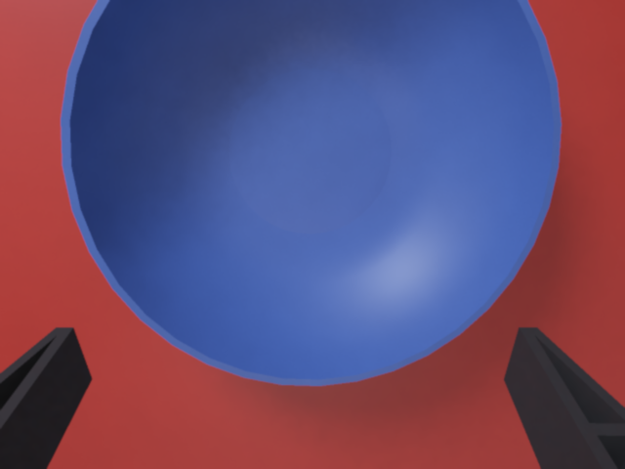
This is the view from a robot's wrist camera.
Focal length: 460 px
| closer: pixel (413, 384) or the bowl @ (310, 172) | The bowl @ (310, 172). |
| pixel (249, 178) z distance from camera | 211 mm. |
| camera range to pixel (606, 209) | 238 mm. |
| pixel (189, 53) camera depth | 184 mm. |
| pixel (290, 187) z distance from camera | 214 mm. |
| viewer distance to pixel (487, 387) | 259 mm. |
